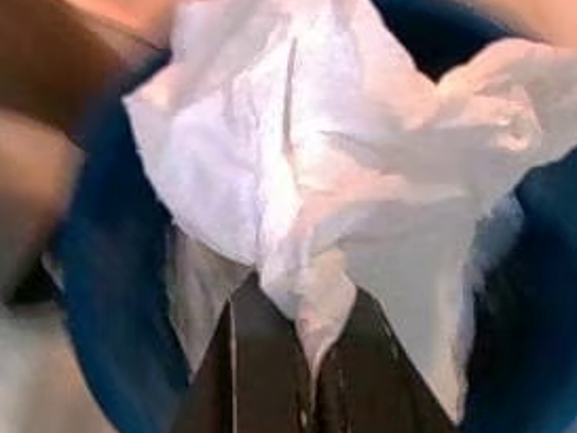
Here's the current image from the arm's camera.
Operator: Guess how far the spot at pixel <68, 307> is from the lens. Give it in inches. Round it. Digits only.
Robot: 16
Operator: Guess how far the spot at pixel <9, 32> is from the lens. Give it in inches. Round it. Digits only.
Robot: 19
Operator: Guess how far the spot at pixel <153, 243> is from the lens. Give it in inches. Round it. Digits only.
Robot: 20
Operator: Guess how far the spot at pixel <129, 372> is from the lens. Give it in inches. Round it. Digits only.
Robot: 17
